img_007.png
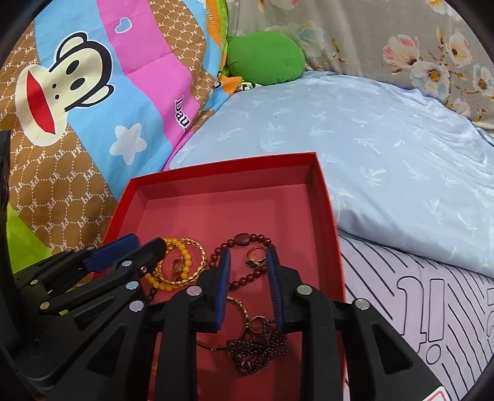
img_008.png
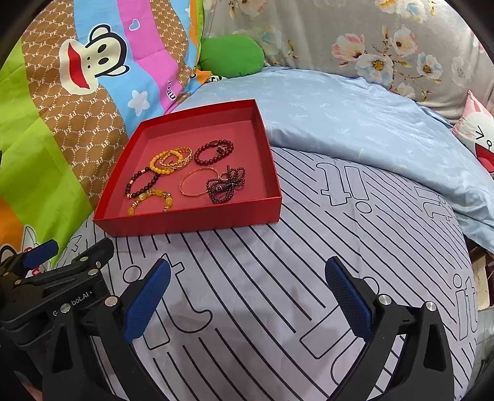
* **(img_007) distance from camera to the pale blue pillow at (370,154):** 24.8 cm
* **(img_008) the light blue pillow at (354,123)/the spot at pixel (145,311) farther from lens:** the light blue pillow at (354,123)
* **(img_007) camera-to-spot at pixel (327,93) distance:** 47.7 cm
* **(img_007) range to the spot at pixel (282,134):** 31.3 cm
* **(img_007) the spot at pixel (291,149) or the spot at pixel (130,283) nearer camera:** the spot at pixel (130,283)
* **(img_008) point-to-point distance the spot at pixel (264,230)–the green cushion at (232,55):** 89.1 cm
